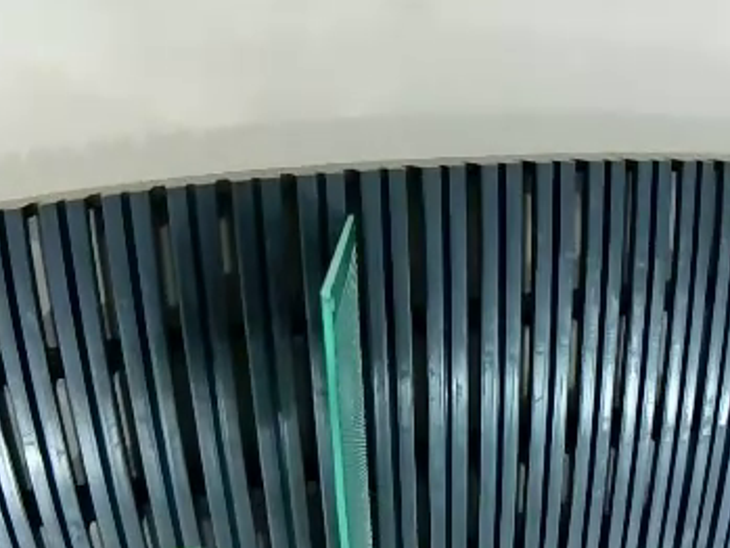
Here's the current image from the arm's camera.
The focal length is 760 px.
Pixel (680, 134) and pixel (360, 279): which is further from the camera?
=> pixel (680, 134)
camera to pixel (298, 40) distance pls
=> 200 mm
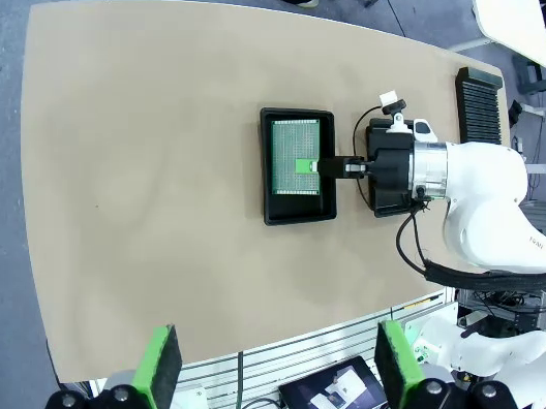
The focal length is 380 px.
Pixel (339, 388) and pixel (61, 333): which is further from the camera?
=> pixel (339, 388)
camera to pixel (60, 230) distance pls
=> 477 mm
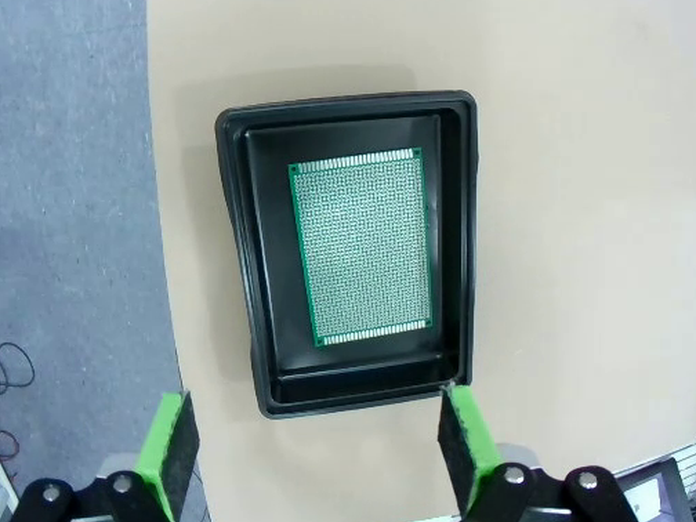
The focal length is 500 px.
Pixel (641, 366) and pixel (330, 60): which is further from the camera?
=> pixel (641, 366)
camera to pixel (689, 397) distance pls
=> 418 mm
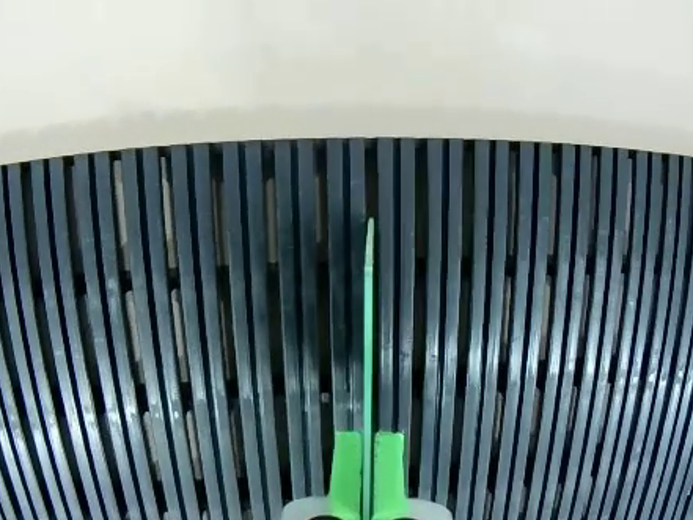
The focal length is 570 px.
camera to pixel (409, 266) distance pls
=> 185 mm
